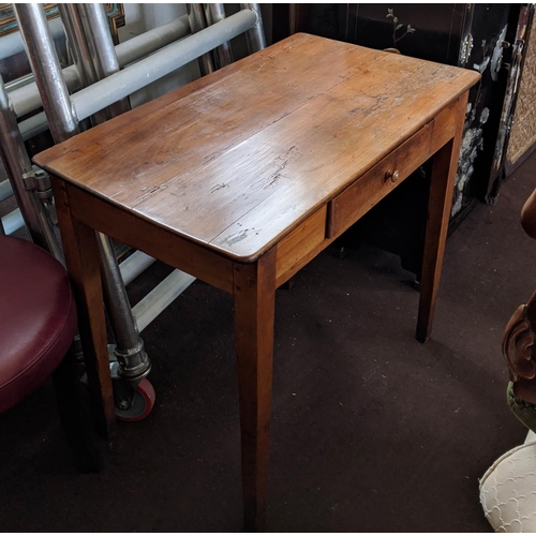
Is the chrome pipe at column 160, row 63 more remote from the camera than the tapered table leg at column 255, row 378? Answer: yep
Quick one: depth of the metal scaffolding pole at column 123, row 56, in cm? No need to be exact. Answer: 300 cm
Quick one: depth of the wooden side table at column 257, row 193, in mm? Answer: 2368 mm
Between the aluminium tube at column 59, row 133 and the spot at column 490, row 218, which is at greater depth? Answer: the spot at column 490, row 218
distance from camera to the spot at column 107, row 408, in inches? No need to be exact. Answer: 118 in
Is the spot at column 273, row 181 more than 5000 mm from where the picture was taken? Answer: nope
